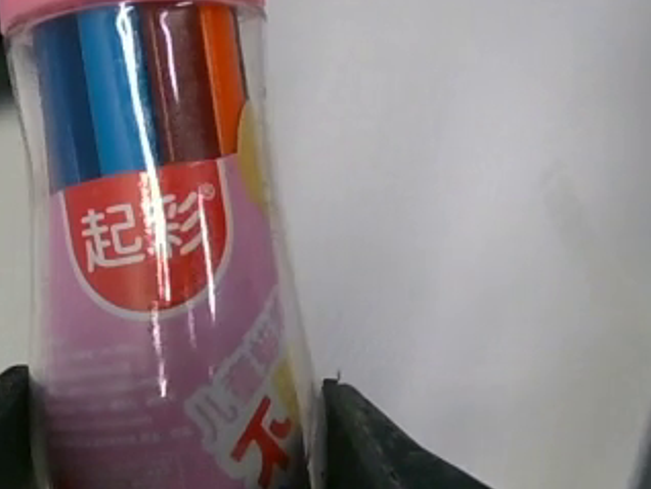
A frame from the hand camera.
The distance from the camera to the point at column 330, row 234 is 0.360 metres.
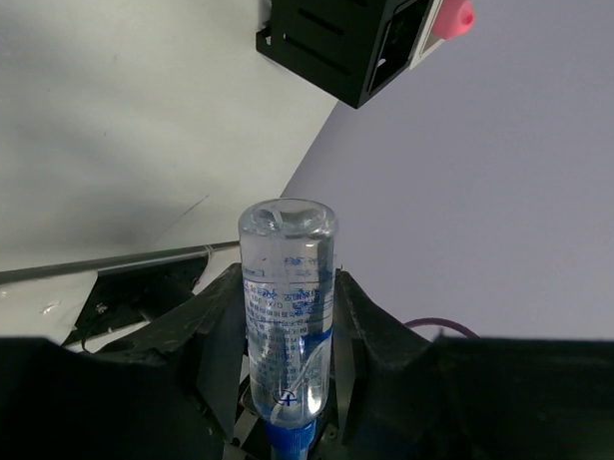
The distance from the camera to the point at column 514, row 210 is 0.615 metres.
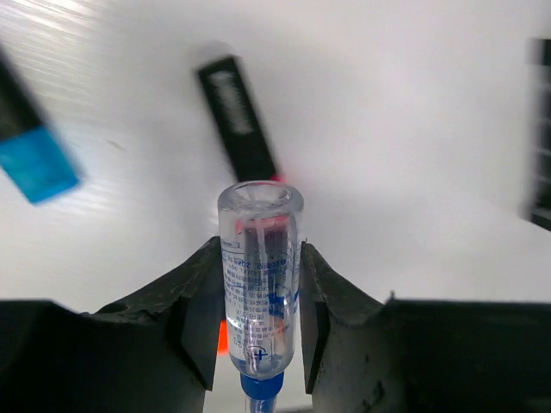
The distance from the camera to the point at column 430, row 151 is 0.261 metres.
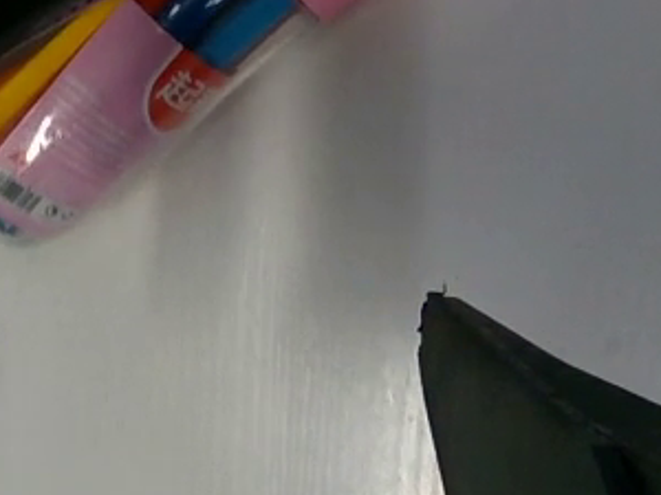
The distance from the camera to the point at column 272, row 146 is 0.222 metres.
